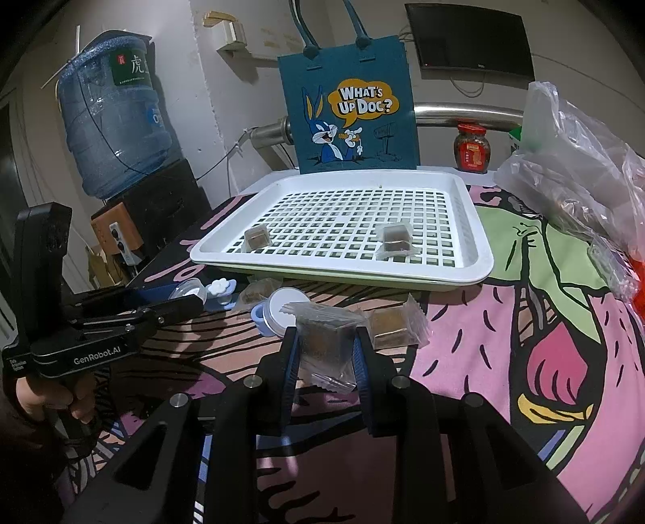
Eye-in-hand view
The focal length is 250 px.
> How much farther from the camera is the surface at 295,458 than the surface at 248,381?
3.8 cm
> What's the range from the camera to the surface at 331,370?
11.5 cm
> i need the depth for the surface at 306,61
36.9 cm
> Please tell me the depth of the surface at 390,184 as seen from the camera.
36.5 cm
> Estimate depth: the surface at 373,303.
20.3 cm
> Estimate the camera's range to the surface at 149,379.
16.9 cm
